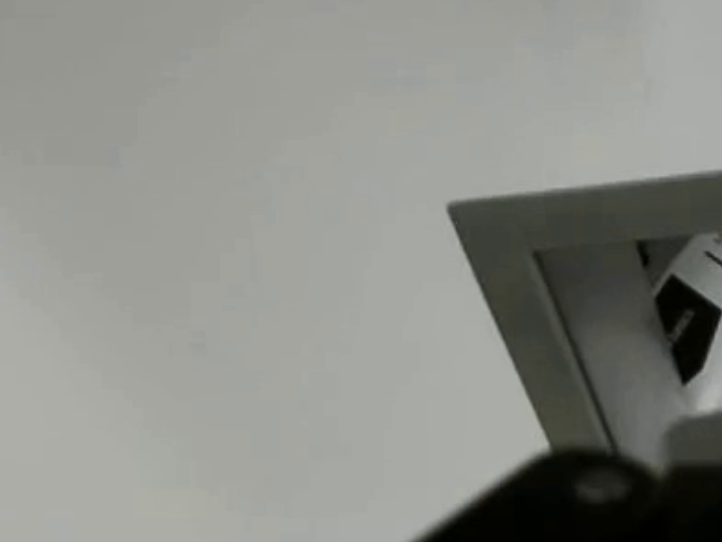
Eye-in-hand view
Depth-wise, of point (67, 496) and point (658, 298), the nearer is point (658, 298).
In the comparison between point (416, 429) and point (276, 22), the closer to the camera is point (276, 22).
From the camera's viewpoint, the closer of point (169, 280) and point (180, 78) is point (180, 78).
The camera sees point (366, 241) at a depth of 0.368 m.
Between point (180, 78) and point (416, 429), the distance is 0.135 m.
